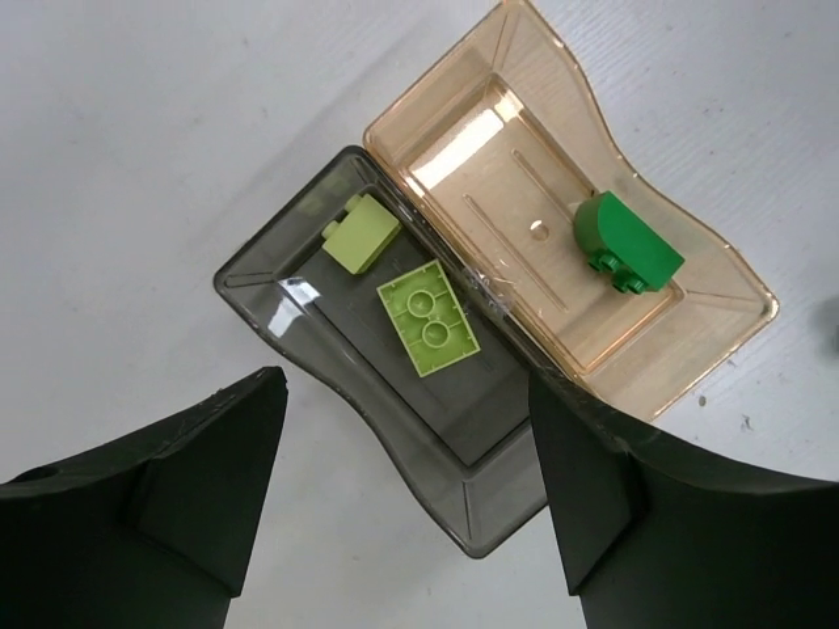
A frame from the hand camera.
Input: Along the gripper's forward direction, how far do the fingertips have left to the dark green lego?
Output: Approximately 8.5 centimeters.
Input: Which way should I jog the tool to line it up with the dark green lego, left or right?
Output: Right.
